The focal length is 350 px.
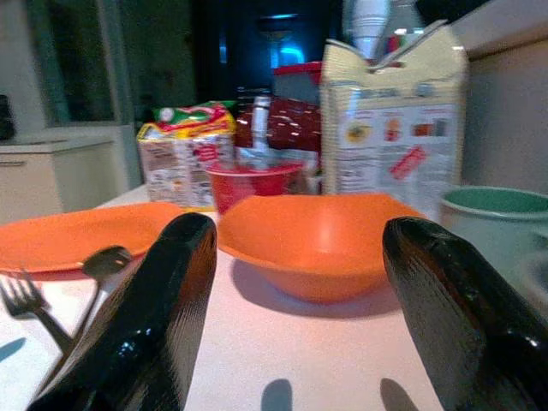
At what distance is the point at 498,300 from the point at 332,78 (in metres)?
0.368

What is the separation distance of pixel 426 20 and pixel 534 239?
13.13 inches

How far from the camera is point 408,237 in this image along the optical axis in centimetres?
8.7

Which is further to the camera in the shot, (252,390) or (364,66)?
(364,66)

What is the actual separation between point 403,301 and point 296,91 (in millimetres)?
494

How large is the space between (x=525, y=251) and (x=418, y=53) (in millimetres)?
269

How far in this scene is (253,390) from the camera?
18.9 cm

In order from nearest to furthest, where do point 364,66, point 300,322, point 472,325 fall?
point 472,325 < point 300,322 < point 364,66

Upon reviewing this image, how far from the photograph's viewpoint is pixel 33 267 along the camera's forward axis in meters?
0.322

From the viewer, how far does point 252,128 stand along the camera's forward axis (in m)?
0.494

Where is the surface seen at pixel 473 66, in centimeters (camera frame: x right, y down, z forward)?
(22.8, -15.5, 39.3)

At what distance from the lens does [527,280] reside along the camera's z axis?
14.4 cm

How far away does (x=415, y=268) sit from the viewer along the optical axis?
0.267ft

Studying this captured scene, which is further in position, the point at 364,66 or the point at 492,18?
the point at 364,66

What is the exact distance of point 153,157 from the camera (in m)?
0.513

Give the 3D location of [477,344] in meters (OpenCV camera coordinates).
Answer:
(0.035, 0.024, 0.059)

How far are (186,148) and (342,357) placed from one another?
38.1 cm

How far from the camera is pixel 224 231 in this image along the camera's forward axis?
0.296 metres

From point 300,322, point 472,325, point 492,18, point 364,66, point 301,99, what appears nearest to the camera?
point 472,325

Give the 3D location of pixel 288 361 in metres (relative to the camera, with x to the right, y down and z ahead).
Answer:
(0.009, 0.097, 0.211)

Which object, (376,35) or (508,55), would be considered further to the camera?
(376,35)

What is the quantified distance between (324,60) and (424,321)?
14.89 inches

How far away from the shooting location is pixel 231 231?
0.306 metres
